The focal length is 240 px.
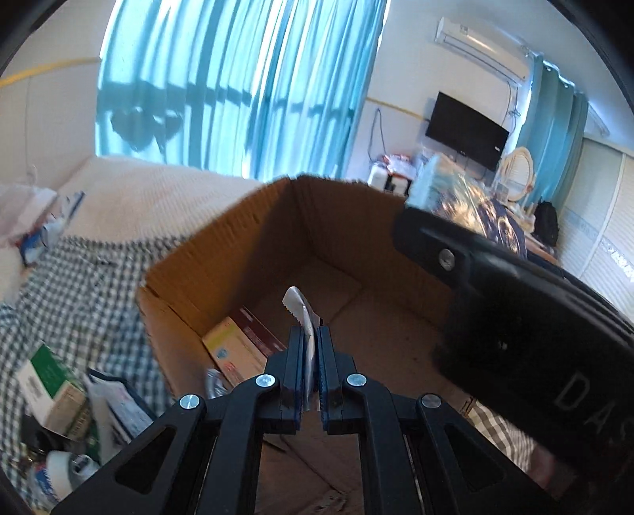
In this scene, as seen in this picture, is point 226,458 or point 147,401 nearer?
point 226,458

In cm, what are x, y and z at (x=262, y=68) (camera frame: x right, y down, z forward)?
(-37.8, -174.5, 153.5)

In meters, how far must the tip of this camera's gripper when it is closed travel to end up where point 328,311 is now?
0.177

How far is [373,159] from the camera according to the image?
6.048 feet

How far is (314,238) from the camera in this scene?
0.336 m

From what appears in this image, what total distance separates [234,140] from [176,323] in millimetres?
1978

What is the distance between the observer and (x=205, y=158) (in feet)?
4.736

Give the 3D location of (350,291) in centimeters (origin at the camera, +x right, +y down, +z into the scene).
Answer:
(5.6, 2.6, 31.6)

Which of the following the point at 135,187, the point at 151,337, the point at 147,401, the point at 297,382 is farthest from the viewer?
the point at 135,187

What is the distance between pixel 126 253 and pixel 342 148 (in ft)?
6.524

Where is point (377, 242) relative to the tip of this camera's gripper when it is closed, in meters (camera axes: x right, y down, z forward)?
(0.074, -0.065, 0.114)

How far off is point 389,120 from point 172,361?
210.0cm

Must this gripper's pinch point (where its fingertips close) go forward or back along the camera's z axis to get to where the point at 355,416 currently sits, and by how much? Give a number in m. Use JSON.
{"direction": "back", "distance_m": 0.068}

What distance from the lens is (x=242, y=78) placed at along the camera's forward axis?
143.4 cm

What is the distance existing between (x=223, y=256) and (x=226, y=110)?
1.788 meters

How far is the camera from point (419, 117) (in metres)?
1.533

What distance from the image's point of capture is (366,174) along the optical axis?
192.6cm

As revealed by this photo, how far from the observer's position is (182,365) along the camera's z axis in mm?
167

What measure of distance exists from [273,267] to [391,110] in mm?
1929

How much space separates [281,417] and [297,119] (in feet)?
7.448

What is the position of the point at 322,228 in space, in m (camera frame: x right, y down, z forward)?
(0.020, -0.054, 0.305)

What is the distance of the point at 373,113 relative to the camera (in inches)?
64.11

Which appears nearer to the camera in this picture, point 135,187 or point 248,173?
point 135,187

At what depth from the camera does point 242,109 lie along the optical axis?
65.36 inches

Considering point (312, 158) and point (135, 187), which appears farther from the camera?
point (312, 158)

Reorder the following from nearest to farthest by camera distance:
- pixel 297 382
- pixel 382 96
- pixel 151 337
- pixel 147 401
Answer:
pixel 297 382
pixel 151 337
pixel 147 401
pixel 382 96

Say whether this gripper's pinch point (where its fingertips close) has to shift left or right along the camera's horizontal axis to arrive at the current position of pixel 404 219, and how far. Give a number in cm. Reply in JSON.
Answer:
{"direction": "right", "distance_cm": 3.8}
